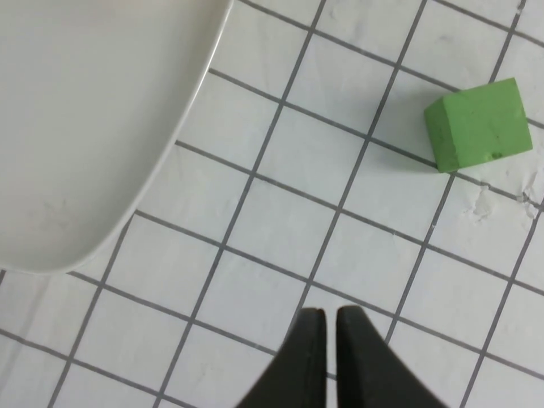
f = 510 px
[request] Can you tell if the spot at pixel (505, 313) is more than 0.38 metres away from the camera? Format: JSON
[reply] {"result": false}
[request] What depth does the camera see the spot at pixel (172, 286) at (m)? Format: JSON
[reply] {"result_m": 0.250}
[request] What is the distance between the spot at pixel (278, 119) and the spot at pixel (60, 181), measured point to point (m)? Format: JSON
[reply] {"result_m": 0.108}
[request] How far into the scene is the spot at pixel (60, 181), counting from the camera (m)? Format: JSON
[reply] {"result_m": 0.250}
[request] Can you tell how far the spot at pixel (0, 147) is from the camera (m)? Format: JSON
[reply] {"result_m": 0.251}
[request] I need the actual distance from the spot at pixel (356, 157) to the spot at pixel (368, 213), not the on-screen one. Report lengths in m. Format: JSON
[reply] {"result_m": 0.028}
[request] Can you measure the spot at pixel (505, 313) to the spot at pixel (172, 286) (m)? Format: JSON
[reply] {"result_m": 0.163}
